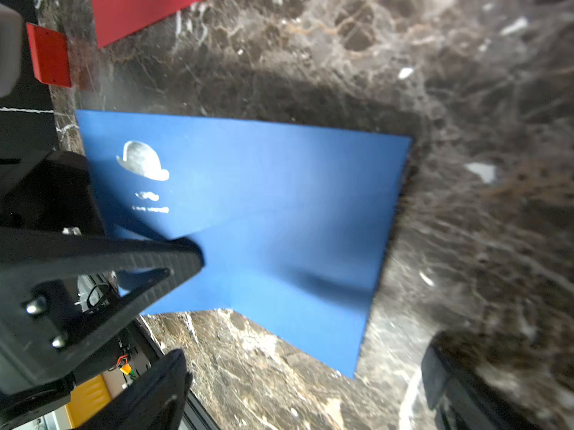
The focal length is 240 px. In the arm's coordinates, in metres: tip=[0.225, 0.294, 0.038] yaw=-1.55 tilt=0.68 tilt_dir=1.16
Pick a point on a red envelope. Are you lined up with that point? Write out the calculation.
Red envelope: pixel (120, 17)
Going straight down, the gripper lands at: (339, 324)
Error right in the picture ≈ -0.214 m
Error up in the picture ≈ 0.185 m
Picture right, in the arm's axes = (cos(yaw), sin(yaw)) = (cos(-1.55), sin(-1.55)) = (0.021, -1.000)
Picture up, in the arm's axes = (-sin(yaw), cos(yaw)) = (1.000, 0.021)
Move = error right × picture right + error up × picture up = -0.214 × (0.021, -1.000) + 0.185 × (1.000, 0.021) = (0.181, 0.218) m
New position = tip + move = (0.225, 0.294) + (0.181, 0.218) = (0.406, 0.512) m
Distance to move = √(0.181² + 0.218²) = 0.283 m
Lined up (within 0.02 m)? 0.283 ≥ 0.02, so no
